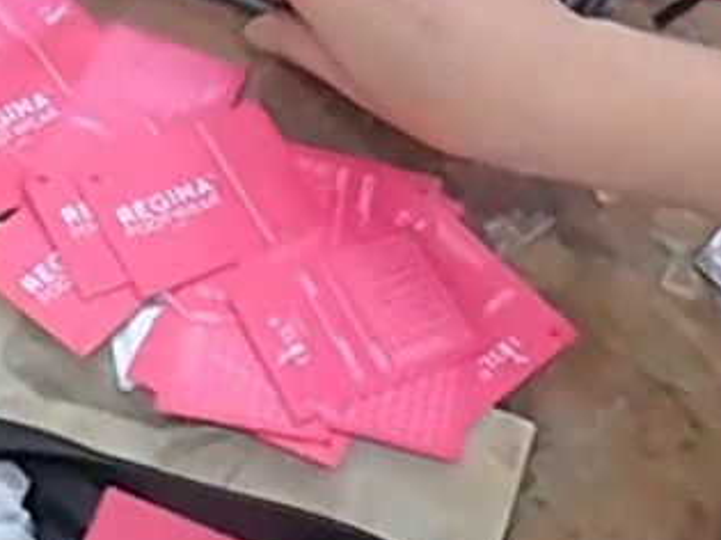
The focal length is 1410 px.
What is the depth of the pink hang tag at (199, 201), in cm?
48.7
